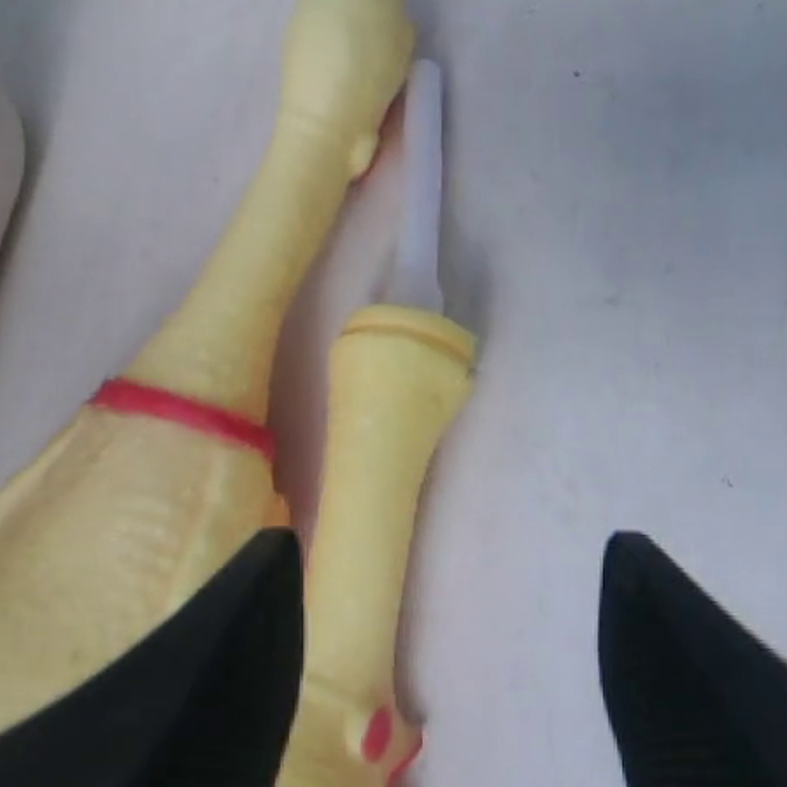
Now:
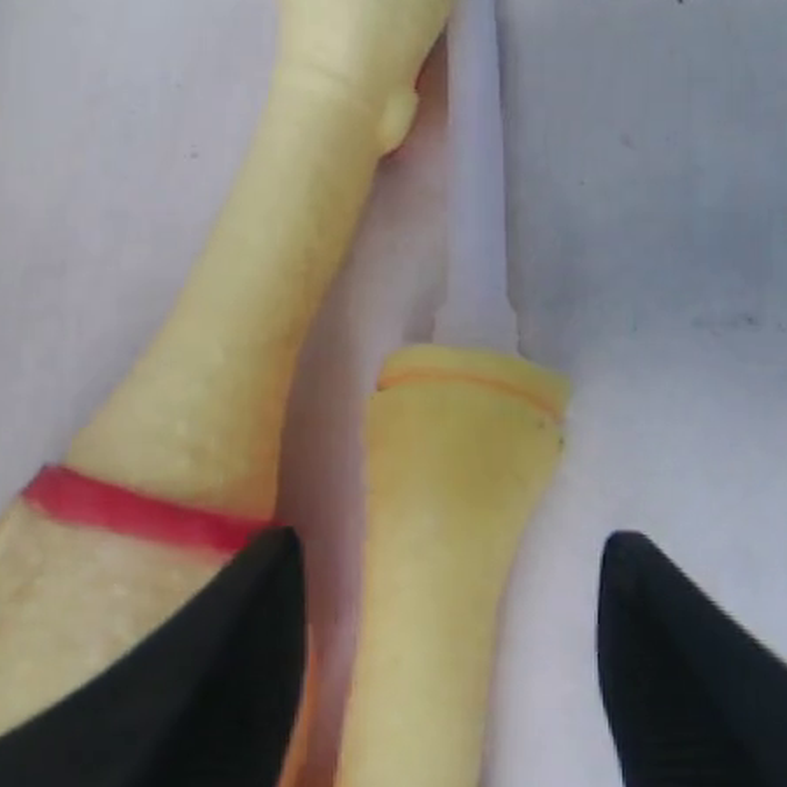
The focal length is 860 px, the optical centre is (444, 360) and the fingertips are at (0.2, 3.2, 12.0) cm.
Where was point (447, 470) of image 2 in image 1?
[388, 393]
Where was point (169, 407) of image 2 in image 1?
[195, 340]
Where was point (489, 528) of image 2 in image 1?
[417, 438]
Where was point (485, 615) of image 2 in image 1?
[410, 495]
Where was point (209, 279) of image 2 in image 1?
[225, 257]
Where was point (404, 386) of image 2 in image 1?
[361, 333]
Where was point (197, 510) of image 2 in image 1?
[212, 408]
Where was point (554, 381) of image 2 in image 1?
[466, 335]
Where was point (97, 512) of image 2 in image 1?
[144, 407]
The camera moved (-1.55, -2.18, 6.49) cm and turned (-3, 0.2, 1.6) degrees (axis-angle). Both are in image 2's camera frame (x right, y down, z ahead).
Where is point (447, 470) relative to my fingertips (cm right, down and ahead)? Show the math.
Same point in image 1: (388, 393)
Lens distortion: small
Corrected for the turn = (388, 393) rotated by (3, -0.2, -1.6) degrees = (385, 350)
Shift in y = 350 - 470 = -120 px
Pixels from centre = 350 - 360 = -10 px
Depth = (focal length * move down - pixels from centre * move ahead) / shift = (860 * (-2.18) - (-10) * 6.49) / (-120) = (-1874.8 - (-64.9)) / (-120) = -1809.9 / (-120) = 15.1 cm
Right of the camera = (x - centre x) * depth / focal length = (447 - 444) * 15.1 / 860 = 0.1 cm
Down from the camera = (y - centre y) * depth / focal length = (470 - 360) * 15.1 / 860 = 1.9 cm
From the fingertips = (right, down, depth) - fingertips = (0.1, 1.9, 15.1) - (0.2, 3.2, 12.0) = (-0.1, -1.3, 3.1) cm
Would the fingertips close on that exact spot? no
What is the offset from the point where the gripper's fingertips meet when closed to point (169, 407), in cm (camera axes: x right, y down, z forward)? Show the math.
Same point in image 1: (195, 340)
Lens distortion: small
Corrected for the turn = (195, 340) rotated by (3, -0.2, -1.6) degrees = (190, 302)
Shift in y = 302 - 407 = -105 px
Pixels from centre = 302 - 360 = -58 px
Depth = (focal length * move down - pixels from centre * move ahead) / shift = (860 * (-2.18) - (-58) * 6.49) / (-105) = (-1874.8 - (-376.42)) / (-105) = -1498.38 / (-105) = 14.3 cm
Right of the camera = (x - centre x) * depth / focal length = (169 - 444) * 14.3 / 860 = -4.6 cm
Down from the camera = (y - centre y) * depth / focal length = (407 - 360) * 14.3 / 860 = 0.8 cm
From the fingertips = (right, down, depth) - fingertips = (-4.6, 0.8, 14.3) - (0.2, 3.2, 12.0) = (-4.8, -2.4, 2.3) cm
Would the fingertips close on that exact spot? no
